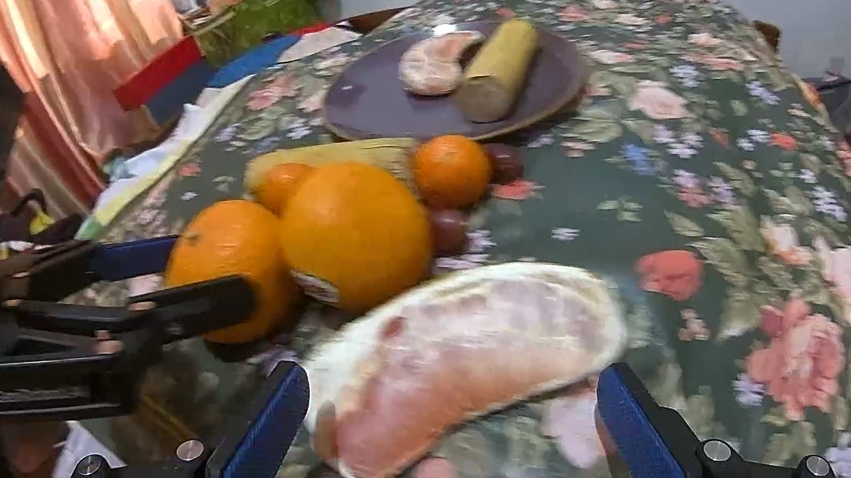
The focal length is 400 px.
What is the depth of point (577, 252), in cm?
16.2
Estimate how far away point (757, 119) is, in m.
0.216
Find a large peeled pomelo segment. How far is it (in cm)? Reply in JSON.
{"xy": [463, 353], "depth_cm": 12.6}
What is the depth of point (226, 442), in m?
0.070
